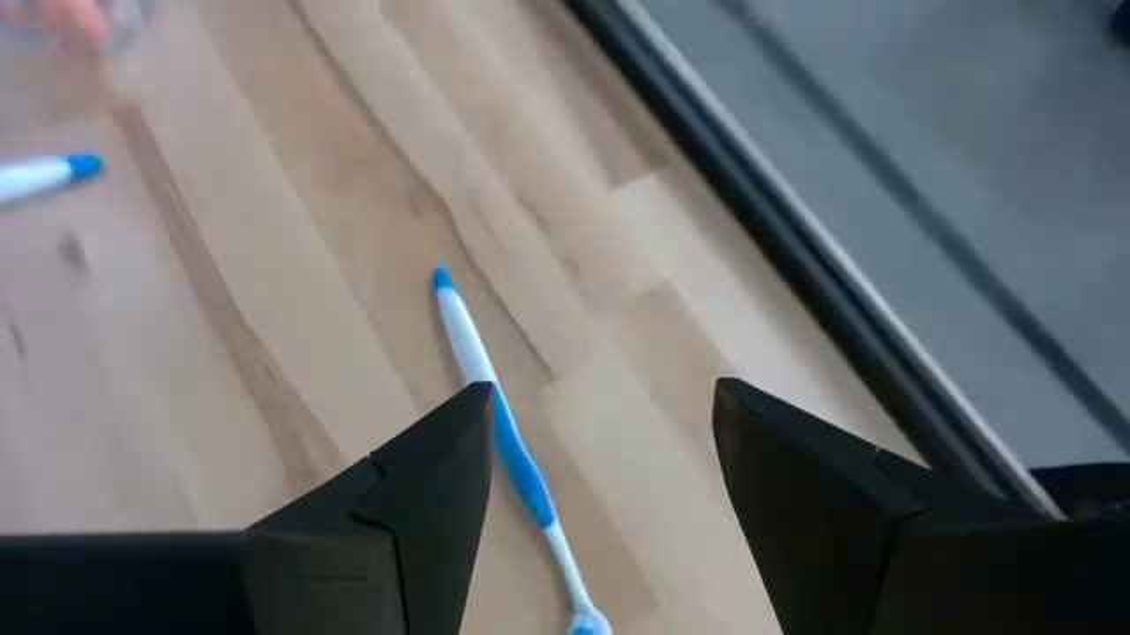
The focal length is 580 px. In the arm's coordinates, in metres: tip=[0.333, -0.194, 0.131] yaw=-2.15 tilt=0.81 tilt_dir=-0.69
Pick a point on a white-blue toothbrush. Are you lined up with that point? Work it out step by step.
White-blue toothbrush: pixel (509, 443)
Going straight down, the gripper lands at: (552, 500)
Offset right in the image ~ -0.018 m
Offset up in the image ~ 0.022 m
Image right, in the arm's axes = (cos(yaw), sin(yaw)) = (cos(-2.15), sin(-2.15)) = (-0.547, -0.837)
Image up, in the arm's axes = (-sin(yaw), cos(yaw)) = (0.837, -0.547)
Move = offset right * image right + offset up * image up = -0.018 * (-0.547, -0.837) + 0.022 * (0.837, -0.547) = (0.028, 0.003) m
Goal = tip + move = (0.333, -0.194) + (0.028, 0.003) = (0.361, -0.191) m
Length of the move = sqrt(0.028**2 + 0.003**2) = 0.028 m
Lined up (within 0.02 m)? 0.028 >= 0.02, so no
